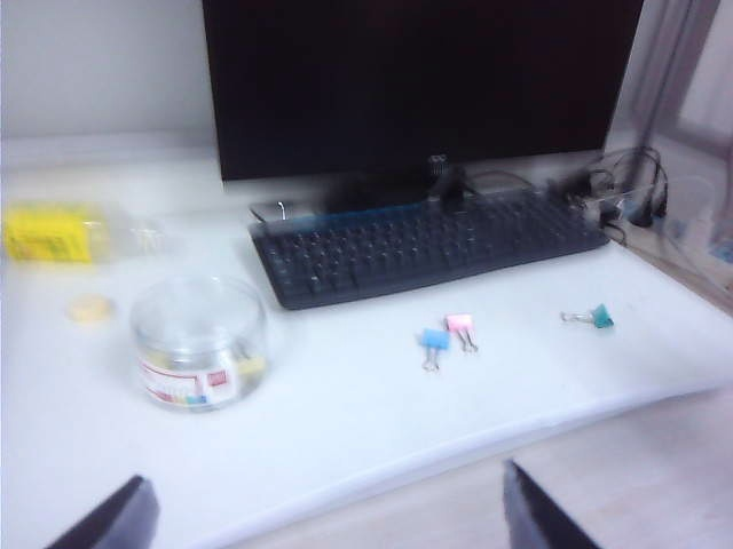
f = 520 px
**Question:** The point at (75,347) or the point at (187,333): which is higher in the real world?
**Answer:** point at (187,333)

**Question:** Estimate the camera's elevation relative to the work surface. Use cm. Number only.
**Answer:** 31.6

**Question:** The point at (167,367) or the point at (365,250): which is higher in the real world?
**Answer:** point at (167,367)

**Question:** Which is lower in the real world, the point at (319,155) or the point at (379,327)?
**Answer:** point at (379,327)

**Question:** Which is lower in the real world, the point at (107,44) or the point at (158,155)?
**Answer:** point at (158,155)

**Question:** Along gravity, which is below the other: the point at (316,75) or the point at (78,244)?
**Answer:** point at (78,244)

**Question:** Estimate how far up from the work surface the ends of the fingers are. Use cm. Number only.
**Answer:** 23.3

